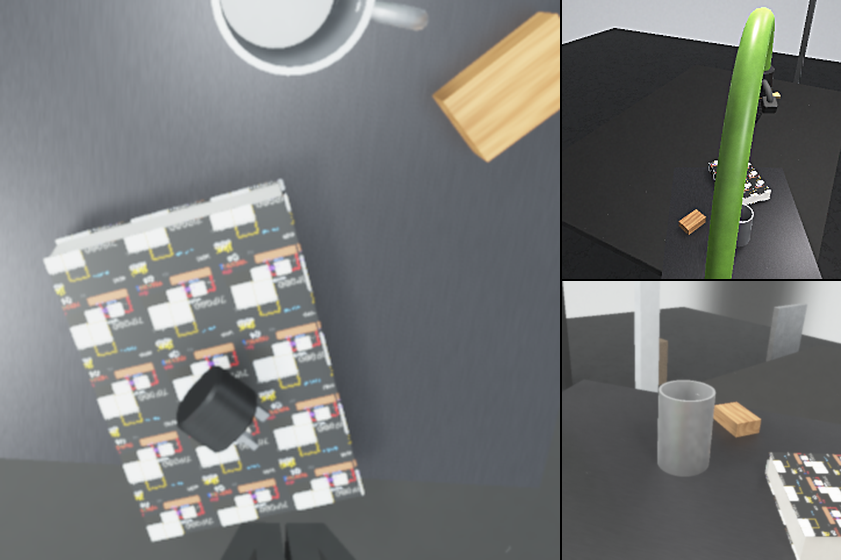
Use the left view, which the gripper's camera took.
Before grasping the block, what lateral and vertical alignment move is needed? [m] Right by 0.163 m and up by 0.023 m
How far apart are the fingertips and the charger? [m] 0.336 m
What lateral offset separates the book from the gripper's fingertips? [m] Left by 0.016 m
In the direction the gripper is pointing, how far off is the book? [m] 0.334 m
